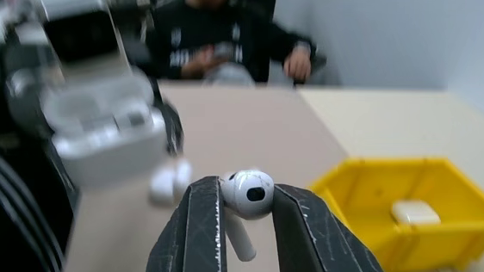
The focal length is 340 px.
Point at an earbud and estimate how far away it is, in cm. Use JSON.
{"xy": [247, 191], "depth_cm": 9.3}
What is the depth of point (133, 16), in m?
0.207
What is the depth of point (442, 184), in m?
0.389
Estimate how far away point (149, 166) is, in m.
0.162
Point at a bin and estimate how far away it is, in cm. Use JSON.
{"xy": [360, 189], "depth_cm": 38.6}
